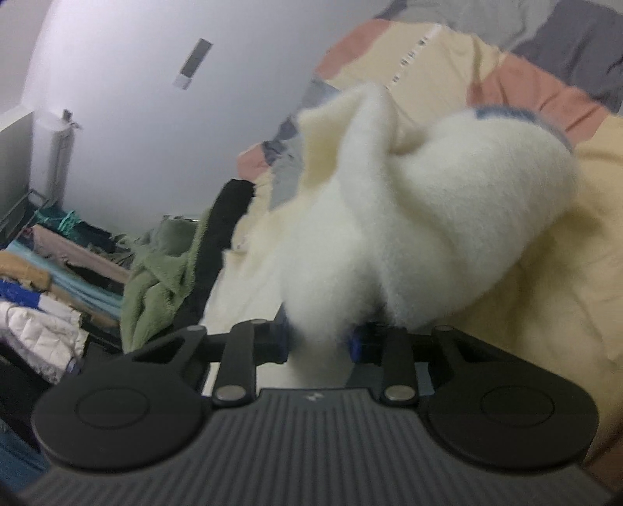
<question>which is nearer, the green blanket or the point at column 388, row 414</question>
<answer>the point at column 388, row 414</answer>
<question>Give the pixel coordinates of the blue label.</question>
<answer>not visible</answer>
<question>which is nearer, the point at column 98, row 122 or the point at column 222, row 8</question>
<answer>the point at column 222, row 8</answer>
